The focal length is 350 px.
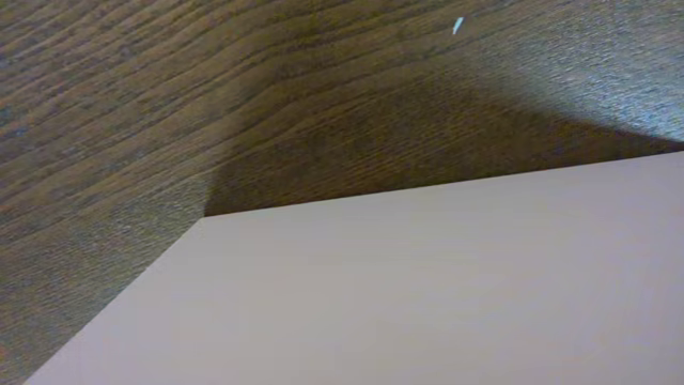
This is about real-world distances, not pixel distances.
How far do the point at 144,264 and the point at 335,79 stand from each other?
0.101 metres

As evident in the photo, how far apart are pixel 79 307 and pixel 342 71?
13.8 cm

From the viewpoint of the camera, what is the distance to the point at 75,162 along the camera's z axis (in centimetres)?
12.3

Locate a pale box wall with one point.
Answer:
[429,289]

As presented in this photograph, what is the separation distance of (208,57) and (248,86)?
16mm

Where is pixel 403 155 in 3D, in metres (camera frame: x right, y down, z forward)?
(0.021, -0.014, 0.125)

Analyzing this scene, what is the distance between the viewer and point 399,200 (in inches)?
4.62

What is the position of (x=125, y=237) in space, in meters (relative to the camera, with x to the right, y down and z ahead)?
(-0.083, 0.017, 0.131)

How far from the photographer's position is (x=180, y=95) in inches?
4.64

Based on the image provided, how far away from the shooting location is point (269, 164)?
0.408 feet

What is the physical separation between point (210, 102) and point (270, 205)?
0.042m

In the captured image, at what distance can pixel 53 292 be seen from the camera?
13.5 centimetres

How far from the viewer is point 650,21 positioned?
11.6 centimetres

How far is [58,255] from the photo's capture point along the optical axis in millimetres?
131

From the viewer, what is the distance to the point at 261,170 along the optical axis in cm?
12.5
